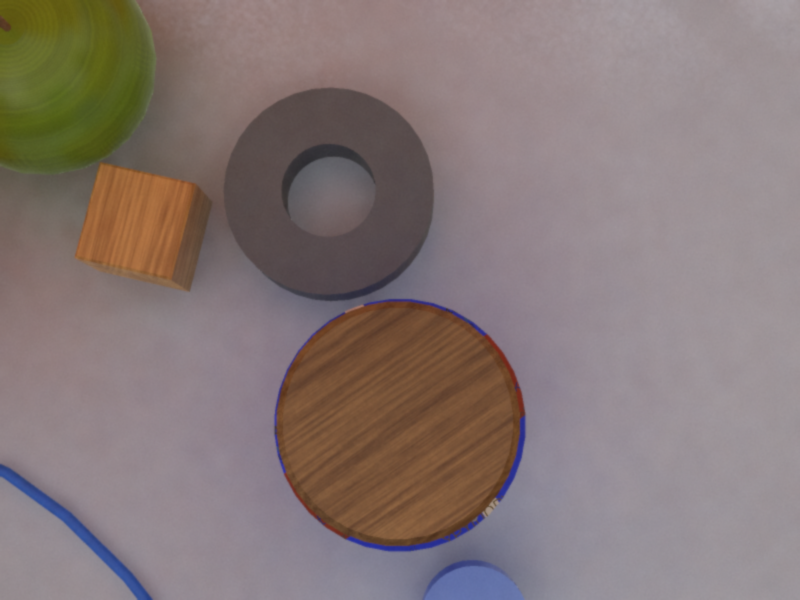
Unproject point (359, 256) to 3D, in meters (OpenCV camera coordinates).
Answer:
(-0.014, -0.015, 0.419)

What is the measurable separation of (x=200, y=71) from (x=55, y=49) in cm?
7.5

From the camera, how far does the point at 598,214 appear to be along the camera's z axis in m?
0.438

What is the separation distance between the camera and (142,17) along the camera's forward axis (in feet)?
1.345

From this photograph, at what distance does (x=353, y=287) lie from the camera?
0.418 meters

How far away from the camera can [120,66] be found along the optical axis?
0.394 metres

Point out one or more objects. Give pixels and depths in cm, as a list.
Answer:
- block (144, 227): 40.8 cm

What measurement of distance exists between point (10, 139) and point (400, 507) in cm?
17.3

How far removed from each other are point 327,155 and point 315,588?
0.492 ft

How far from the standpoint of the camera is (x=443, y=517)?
0.326m

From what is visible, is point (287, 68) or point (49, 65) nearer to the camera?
point (49, 65)

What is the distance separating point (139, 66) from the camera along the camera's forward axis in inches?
15.85

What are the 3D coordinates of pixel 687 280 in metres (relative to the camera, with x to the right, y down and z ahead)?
(0.100, -0.007, 0.434)

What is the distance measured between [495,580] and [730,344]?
4.56 inches

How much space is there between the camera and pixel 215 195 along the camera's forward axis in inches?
17.43

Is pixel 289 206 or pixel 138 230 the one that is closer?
pixel 138 230

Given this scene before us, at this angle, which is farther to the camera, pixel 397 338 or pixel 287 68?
pixel 287 68

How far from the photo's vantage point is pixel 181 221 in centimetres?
40.8
